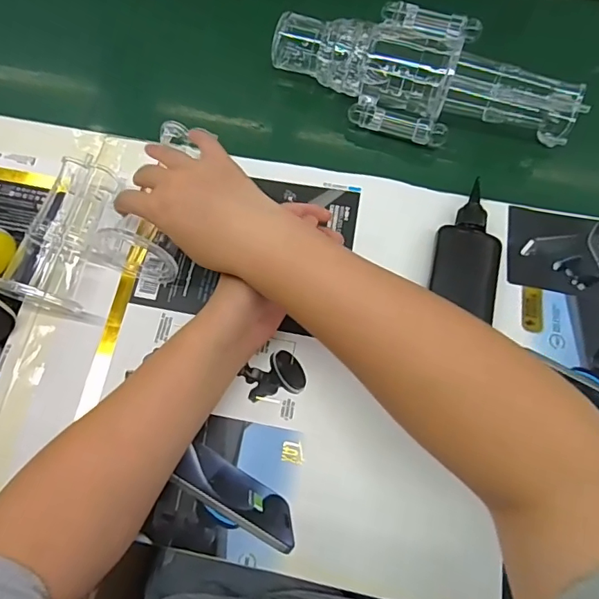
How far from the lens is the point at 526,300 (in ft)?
1.462

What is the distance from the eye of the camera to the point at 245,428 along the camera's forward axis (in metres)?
0.398

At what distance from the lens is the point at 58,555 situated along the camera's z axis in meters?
0.311

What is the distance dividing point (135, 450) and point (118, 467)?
15mm

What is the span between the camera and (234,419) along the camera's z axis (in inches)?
15.65

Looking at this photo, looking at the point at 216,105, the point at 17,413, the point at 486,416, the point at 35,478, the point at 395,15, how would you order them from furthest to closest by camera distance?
the point at 216,105 → the point at 395,15 → the point at 17,413 → the point at 35,478 → the point at 486,416

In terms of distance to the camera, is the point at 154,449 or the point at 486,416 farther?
the point at 154,449

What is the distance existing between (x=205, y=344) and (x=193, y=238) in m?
0.074

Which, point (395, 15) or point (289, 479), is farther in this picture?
point (395, 15)

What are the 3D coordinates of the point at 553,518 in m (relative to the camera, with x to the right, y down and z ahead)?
(0.118, 0.101, 0.247)

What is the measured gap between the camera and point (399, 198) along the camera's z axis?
0.461m

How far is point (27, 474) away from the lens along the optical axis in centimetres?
32.7

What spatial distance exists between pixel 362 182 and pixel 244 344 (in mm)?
205

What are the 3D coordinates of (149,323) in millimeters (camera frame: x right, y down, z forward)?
(-129, 20, 418)

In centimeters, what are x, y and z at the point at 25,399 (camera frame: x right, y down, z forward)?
(-22.0, 8.0, 39.2)

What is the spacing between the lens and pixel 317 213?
0.398 m

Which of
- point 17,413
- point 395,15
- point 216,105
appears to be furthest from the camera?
point 216,105

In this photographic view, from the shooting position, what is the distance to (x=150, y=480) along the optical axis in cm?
34.3

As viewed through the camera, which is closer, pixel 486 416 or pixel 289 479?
pixel 486 416

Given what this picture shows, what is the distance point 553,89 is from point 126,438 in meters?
0.478

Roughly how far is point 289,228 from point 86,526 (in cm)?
23.2

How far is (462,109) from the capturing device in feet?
1.579

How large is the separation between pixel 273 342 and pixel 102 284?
6.26 inches
